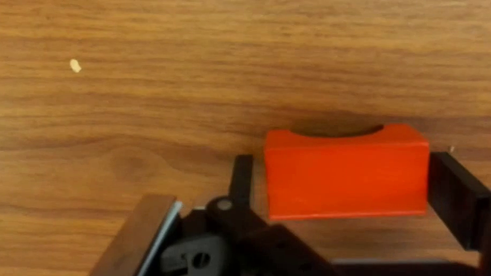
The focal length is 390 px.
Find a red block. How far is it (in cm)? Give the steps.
Position in the image: (347, 179)
Endpoints: (265, 174), (428, 168)
Span in pixels = sqrt((428 - 265)^2 + (174 - 168)^2) = 163 px
True span ≈ 6.2 cm
Distance = focal length * true span / span in pixels = 390 * 6.2 / 163 = 14.8 cm
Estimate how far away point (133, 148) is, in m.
0.179
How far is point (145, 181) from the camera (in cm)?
18.2
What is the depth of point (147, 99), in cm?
17.4
